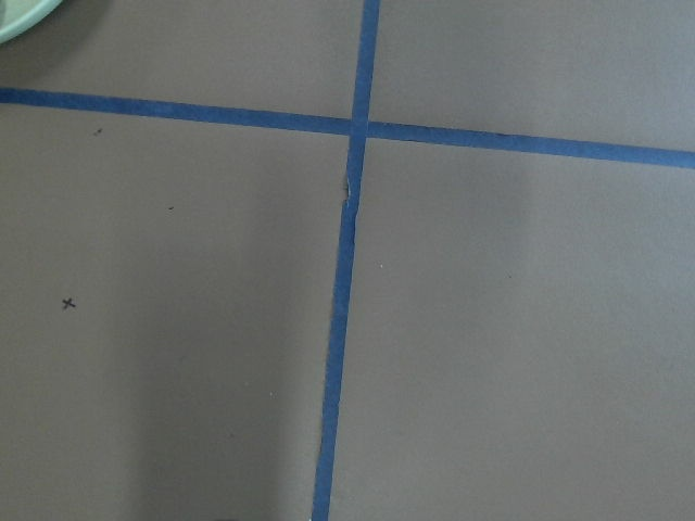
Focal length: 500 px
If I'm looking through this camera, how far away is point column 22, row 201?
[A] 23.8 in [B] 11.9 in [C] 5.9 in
[B] 11.9 in
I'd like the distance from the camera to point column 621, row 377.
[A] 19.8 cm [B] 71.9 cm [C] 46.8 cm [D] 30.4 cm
[D] 30.4 cm
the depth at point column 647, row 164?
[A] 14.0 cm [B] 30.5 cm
[B] 30.5 cm
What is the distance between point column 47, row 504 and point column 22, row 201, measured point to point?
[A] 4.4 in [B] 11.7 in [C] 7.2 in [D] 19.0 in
[C] 7.2 in
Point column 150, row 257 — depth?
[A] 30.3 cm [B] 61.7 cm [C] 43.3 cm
[A] 30.3 cm
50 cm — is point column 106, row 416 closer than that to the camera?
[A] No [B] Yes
[B] Yes
